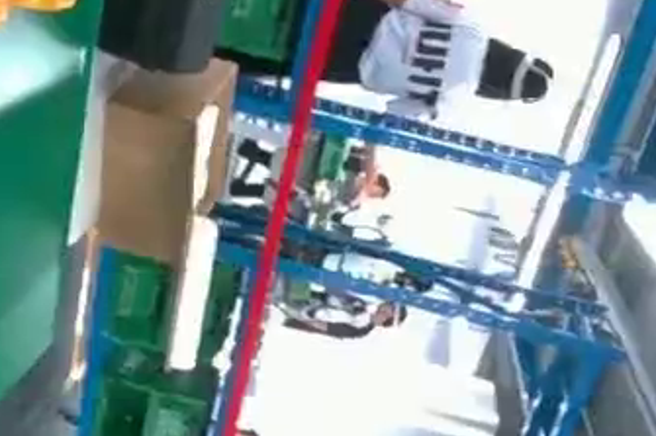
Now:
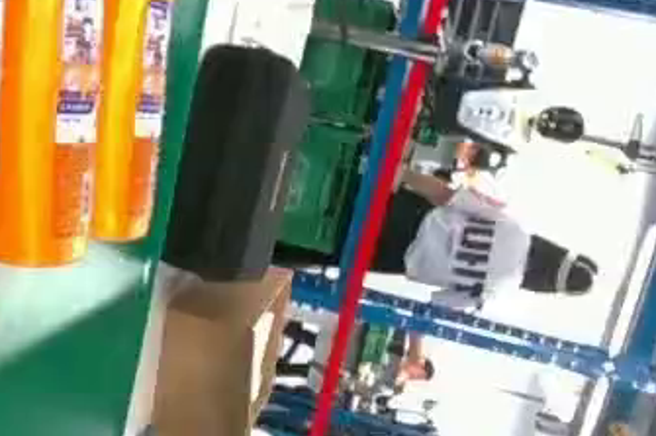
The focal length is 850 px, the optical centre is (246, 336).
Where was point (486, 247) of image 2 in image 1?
[442, 52]
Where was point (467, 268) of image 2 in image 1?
[422, 75]
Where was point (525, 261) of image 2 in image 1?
[481, 66]
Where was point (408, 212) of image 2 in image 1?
[364, 18]
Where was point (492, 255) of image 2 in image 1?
[448, 60]
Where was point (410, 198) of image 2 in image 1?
[365, 1]
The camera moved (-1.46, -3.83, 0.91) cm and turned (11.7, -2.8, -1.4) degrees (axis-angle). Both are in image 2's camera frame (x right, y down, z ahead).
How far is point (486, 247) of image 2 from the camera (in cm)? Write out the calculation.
In image 1: (442, 52)
Lens distortion: small
With the camera's turn undone = (442, 52) rotated by (-11.7, 2.8, 1.4) degrees = (481, 238)
Shift in y = 238 − 247 = -9 px, too small to triangulate
Depth ≈ 271.9 cm
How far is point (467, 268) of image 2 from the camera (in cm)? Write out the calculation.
In image 1: (422, 75)
Lens distortion: small
With the camera's turn undone = (422, 75) rotated by (-11.7, 2.8, 1.4) degrees = (462, 259)
Shift in y = 259 − 268 = -9 px, too small to triangulate
Depth ≈ 273.8 cm
